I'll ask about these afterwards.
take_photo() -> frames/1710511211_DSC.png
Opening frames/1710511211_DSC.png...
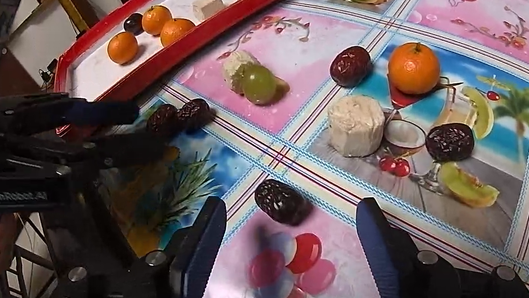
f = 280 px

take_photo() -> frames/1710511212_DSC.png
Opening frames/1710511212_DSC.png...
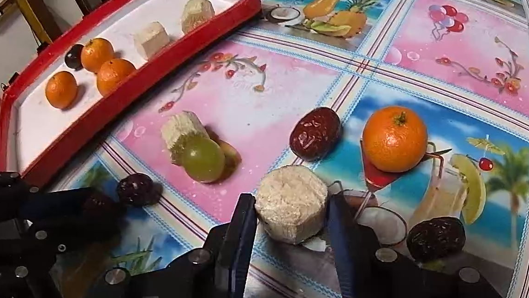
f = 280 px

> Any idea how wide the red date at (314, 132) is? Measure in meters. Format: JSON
{"value_m": 0.031}
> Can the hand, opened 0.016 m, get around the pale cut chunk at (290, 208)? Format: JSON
{"value": false}
